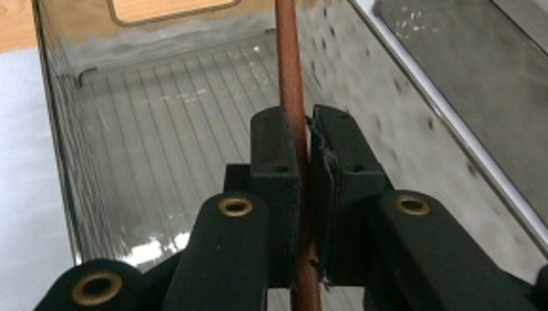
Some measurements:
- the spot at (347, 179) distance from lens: 3 inches
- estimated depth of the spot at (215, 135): 10 inches
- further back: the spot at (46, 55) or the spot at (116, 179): the spot at (116, 179)
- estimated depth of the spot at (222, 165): 9 inches
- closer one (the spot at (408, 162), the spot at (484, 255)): the spot at (484, 255)
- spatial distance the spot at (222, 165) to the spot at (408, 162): 4 inches
